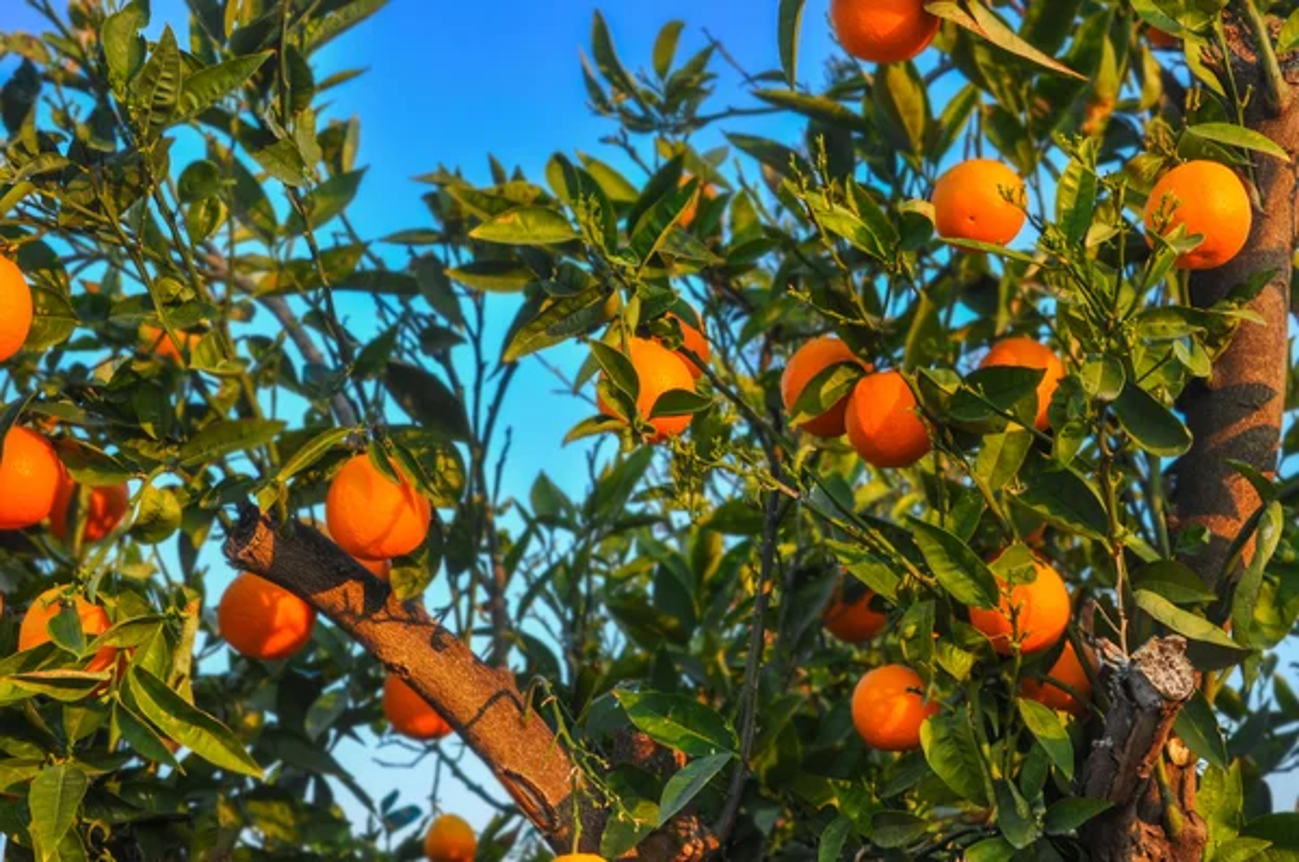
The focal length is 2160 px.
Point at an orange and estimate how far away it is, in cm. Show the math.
Position in the image: (1202, 211)
Opposite edges: (1165, 174), (1239, 252)
Apparent size = √((1239 − 1165)² + (252 − 174)²) = 108 px
True size ≈ 7.0 cm
Distance = focal length × true size / apparent size = 2160 × 7.0 / 108 = 140.0 cm
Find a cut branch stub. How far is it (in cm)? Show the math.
Position in the image: (429, 668)
Opposite edges: (247, 507), (602, 824)
Apparent size = √((602 − 247)² + (824 − 507)²) = 476 px
True size ≈ 33.3 cm
Distance = focal length × true size / apparent size = 2160 × 33.3 / 476 = 151.1 cm
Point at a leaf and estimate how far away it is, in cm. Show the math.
Position in the image: (189, 724)
Opposite edges: (126, 678), (258, 778)
Apparent size = √((258 − 126)² + (778 − 678)²) = 166 px
True size ≈ 10.6 cm
Distance = focal length × true size / apparent size = 2160 × 10.6 / 166 = 137.9 cm
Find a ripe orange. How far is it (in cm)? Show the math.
Position in the image: (375, 512)
Opposite edges: (330, 484), (423, 542)
Apparent size = √((423 − 330)² + (542 − 484)²) = 110 px
True size ≈ 7.4 cm
Distance = focal length × true size / apparent size = 2160 × 7.4 / 110 = 145.3 cm
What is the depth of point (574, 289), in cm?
141.3
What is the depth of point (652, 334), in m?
1.45
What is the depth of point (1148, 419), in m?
1.32
